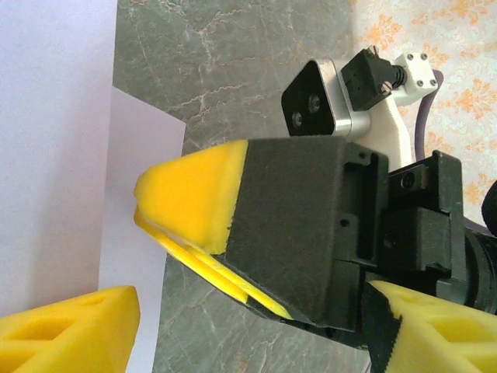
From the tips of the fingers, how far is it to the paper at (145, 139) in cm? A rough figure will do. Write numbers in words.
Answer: eleven centimetres
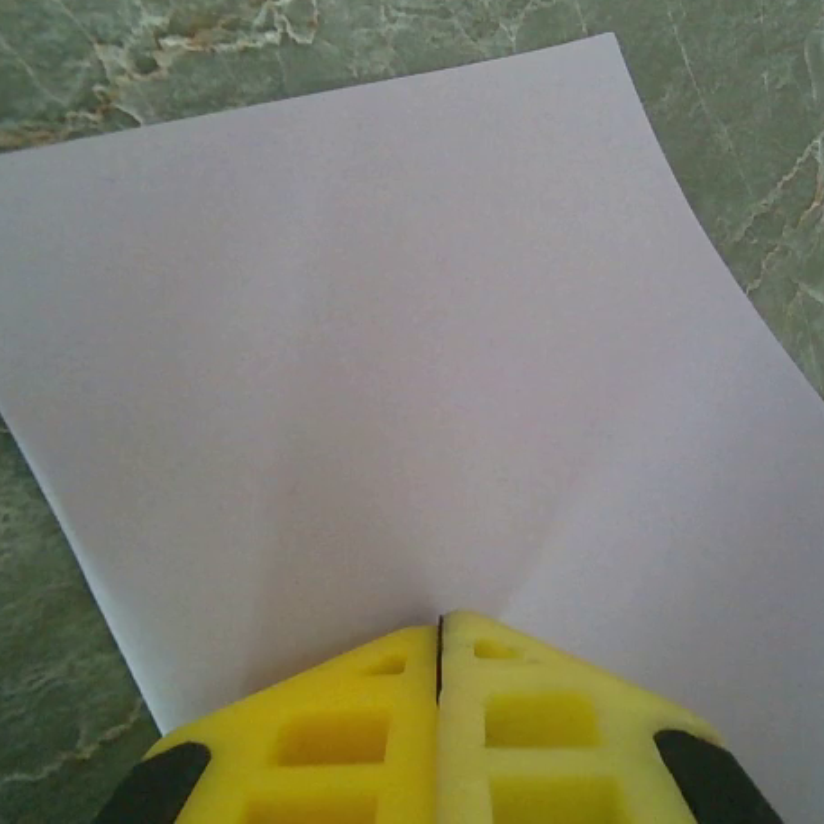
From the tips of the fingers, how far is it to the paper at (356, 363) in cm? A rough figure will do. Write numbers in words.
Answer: four centimetres
